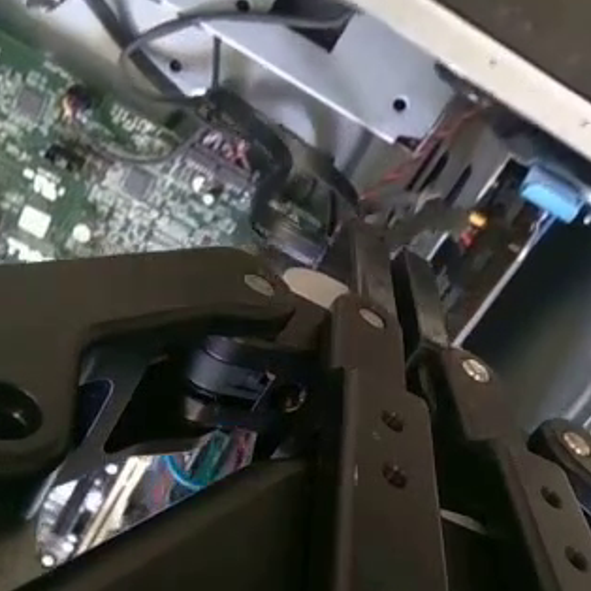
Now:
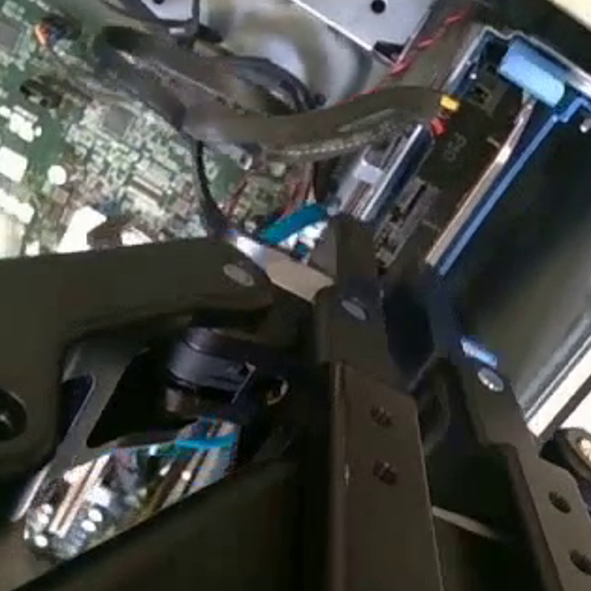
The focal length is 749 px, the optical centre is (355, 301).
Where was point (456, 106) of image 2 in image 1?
[483, 223]
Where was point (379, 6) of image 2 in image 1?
[400, 105]
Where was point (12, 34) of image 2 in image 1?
[36, 103]
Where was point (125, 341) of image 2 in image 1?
on the gripper
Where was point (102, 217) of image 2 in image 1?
hidden
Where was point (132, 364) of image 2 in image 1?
on the gripper
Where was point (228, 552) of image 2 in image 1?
on the gripper
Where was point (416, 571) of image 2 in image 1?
on the gripper
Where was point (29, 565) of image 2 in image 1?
on the gripper
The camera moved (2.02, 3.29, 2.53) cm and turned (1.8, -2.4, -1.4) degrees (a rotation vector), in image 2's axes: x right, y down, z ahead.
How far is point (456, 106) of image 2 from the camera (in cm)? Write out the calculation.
Match in image 1: (483, 223)
Lens distortion: small
With the camera's turn undone = (483, 223) rotated by (-1.8, 2.4, 1.4) degrees = (517, 250)
Shift in y = 250 − 106 = 144 px
Pixels from centre = 250 − 301 = -51 px
Depth = (focal length × move down − pixels from centre × move ahead) ÷ shift = (749 × 3.29 − (-51) × 2.53) ÷ 144 = (2464.21 − (-129.03)) ÷ 144 = 2593.24 ÷ 144 = 18.0 cm
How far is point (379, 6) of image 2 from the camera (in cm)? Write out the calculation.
Match in image 1: (400, 105)
Lens distortion: small
With the camera's turn undone = (400, 105) rotated by (-1.8, 2.4, 1.4) degrees = (436, 131)
Shift in y = 131 − 6 = 125 px
Pixels from centre = 131 − 301 = -170 px
Depth = (focal length × move down − pixels from centre × move ahead) ÷ shift = (749 × 3.29 − (-170) × 2.53) ÷ 125 = (2464.21 − (-430.1)) ÷ 125 = 2894.31 ÷ 125 = 23.2 cm
